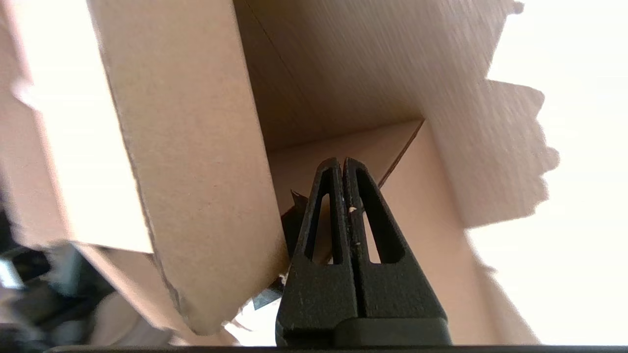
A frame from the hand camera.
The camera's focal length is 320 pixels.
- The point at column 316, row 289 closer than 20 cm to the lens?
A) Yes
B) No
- A
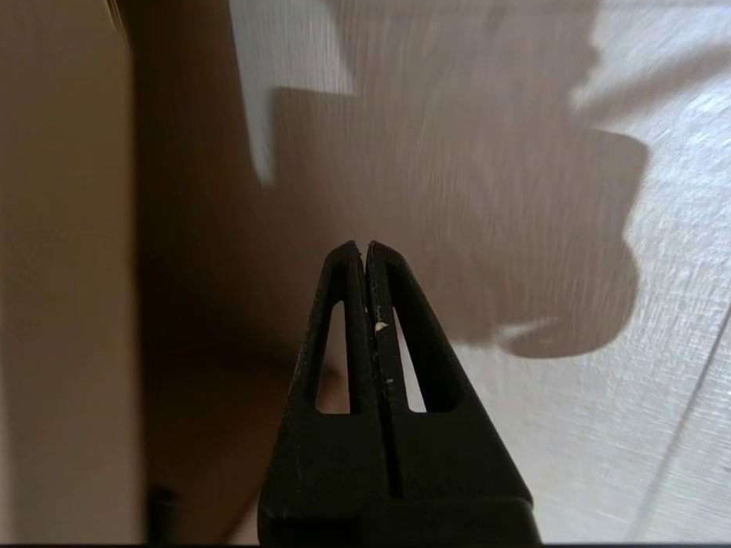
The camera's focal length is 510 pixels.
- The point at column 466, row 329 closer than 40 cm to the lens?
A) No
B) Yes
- B
